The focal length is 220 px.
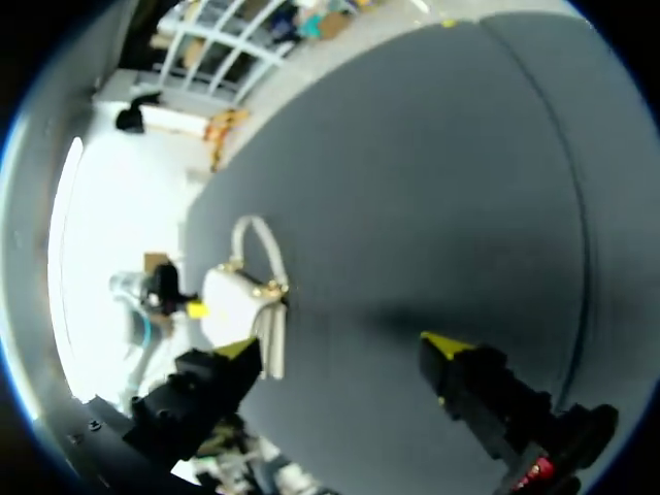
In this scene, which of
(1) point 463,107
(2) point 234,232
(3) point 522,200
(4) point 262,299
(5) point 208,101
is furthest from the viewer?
(5) point 208,101

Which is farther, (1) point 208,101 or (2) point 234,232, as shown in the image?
(1) point 208,101

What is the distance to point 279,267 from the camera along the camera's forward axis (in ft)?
0.948

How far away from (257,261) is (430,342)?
30.9cm

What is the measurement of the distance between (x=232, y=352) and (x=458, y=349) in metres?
0.100

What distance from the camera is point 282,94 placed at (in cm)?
180.1

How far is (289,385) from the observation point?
0.282 m

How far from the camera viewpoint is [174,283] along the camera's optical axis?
0.386 metres

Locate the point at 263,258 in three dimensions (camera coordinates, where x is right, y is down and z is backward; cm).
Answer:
(-11.9, 0.3, -32.9)

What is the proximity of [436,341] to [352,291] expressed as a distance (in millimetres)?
130

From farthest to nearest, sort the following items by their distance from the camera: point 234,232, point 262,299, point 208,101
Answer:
1. point 208,101
2. point 234,232
3. point 262,299

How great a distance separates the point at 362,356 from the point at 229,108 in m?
3.829

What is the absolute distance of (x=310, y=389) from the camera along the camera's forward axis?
25.0 cm

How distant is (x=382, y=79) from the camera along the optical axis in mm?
193

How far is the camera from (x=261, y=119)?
6.649 ft

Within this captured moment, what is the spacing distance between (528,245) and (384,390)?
0.180m

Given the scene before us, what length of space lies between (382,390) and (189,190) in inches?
108.17

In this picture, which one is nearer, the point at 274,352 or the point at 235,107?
the point at 274,352

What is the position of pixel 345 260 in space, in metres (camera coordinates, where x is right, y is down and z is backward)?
(0.006, 0.004, -0.222)

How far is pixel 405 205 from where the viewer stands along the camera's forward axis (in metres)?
0.181

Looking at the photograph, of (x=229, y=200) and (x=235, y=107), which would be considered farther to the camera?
(x=235, y=107)

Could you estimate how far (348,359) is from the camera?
215mm

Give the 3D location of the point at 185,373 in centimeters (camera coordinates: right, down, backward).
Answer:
(-6.1, 4.6, -6.2)
